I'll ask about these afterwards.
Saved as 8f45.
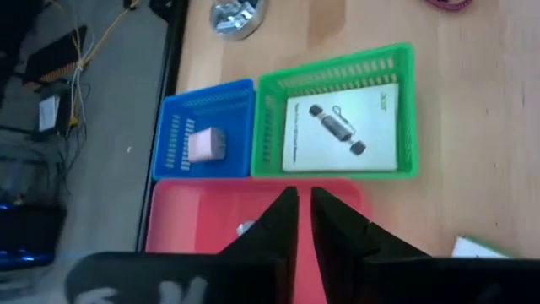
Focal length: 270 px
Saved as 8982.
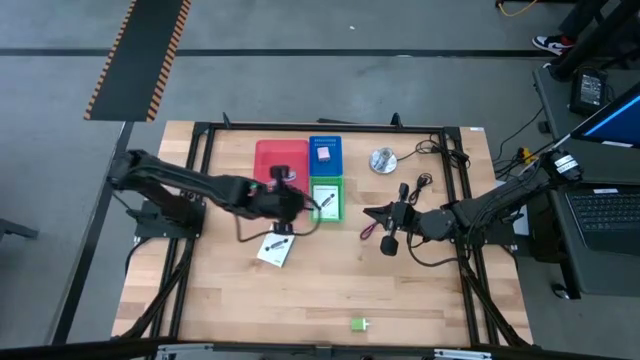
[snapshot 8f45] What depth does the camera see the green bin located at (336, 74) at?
273 mm
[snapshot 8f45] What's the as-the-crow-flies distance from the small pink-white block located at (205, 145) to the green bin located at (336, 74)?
185 mm
